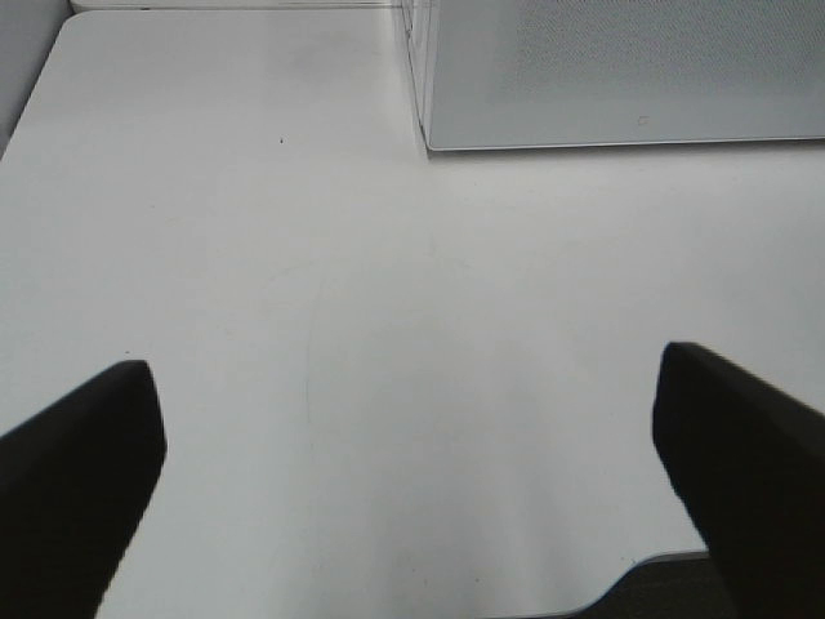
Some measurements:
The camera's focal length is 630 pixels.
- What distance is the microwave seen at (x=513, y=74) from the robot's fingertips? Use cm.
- 43.6cm.
